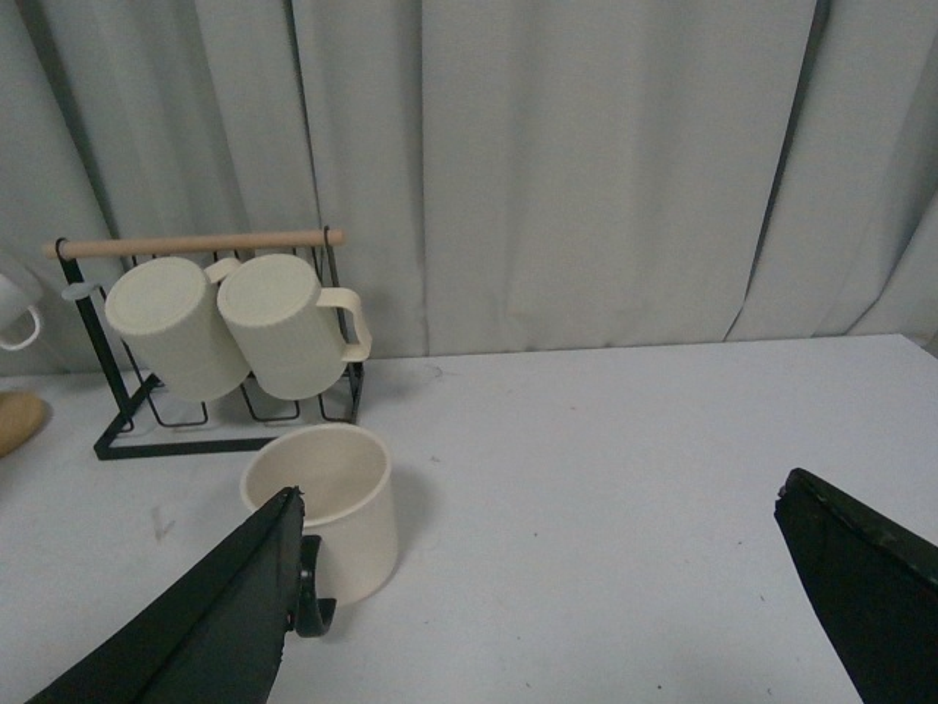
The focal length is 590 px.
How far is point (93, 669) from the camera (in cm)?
6.2
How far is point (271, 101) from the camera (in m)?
0.471
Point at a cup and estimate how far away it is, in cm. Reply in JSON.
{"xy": [337, 462], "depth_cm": 42.5}
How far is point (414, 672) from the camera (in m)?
0.340
